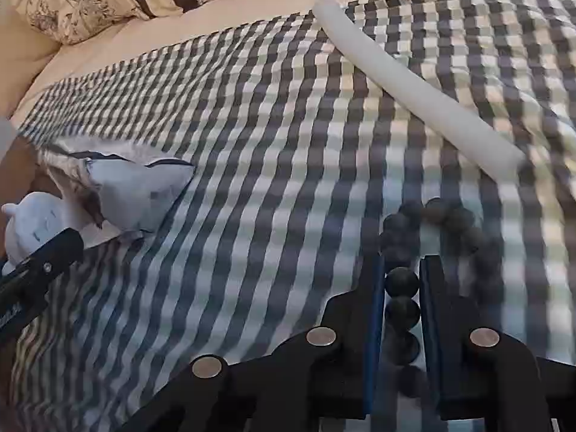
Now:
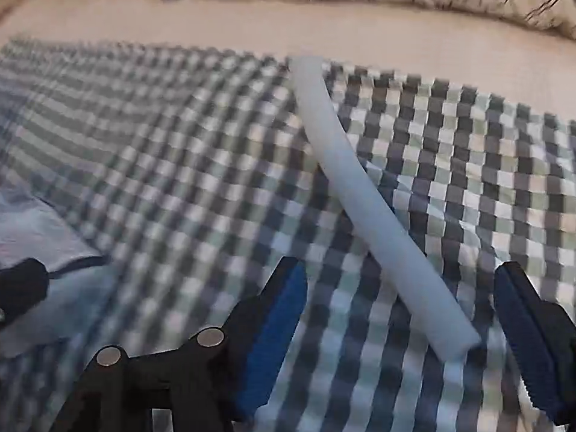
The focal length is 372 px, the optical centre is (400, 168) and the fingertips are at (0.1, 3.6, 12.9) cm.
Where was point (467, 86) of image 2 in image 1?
out of view
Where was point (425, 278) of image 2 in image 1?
[463, 118]
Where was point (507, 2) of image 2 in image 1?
out of view
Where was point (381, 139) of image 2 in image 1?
[403, 40]
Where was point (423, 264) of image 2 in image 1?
[459, 109]
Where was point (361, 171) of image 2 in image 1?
[391, 60]
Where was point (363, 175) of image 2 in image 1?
[394, 62]
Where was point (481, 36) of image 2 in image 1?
out of view
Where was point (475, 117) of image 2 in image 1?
[476, 4]
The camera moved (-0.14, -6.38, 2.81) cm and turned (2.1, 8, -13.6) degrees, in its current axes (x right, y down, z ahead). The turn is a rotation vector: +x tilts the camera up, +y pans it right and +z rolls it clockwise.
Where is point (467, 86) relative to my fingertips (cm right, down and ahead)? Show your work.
Match in image 1: out of view, so can't triangulate
Depth ≈ 23.7 cm
Right of the camera ≈ 4.4 cm
Down from the camera ≈ -5.4 cm
Offset = (right, down, depth) - fingertips = (4.4, -5.4, 23.7) - (0.1, 3.6, 12.9) = (4.3, -9.0, 10.8) cm
If I closed now, would that point be between the fingertips? no
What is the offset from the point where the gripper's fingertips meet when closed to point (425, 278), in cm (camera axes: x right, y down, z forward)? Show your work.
Match in image 1: (463, 118)
Lens distortion: small
Without the rotation = (463, 118) rotated by (-2.1, -8, 13.6) degrees = (419, 142)
Shift in y = 142 - 278 = -136 px
Pixels from centre = 142 - 168 = -26 px
Depth = (focal length × move down - pixels from centre × move ahead) / shift = (372 × (-6.38) - (-26) × 2.81) / (-136) = (-2373.36 - (-73.06)) / (-136) = -2300.3 / (-136) = 16.9 cm
Right of the camera = (x - centre x) × depth / focal length = (425 - 400) × 16.9 / 372 = 1.1 cm
Down from the camera = (y - centre y) × depth / focal length = (278 - 168) × 16.9 / 372 = 5.0 cm
Offset = (right, down, depth) - fingertips = (1.1, 5.0, 16.9) - (0.1, 3.6, 12.9) = (1.0, 1.4, 4.0) cm
If I closed now, would that point be between the fingertips? no
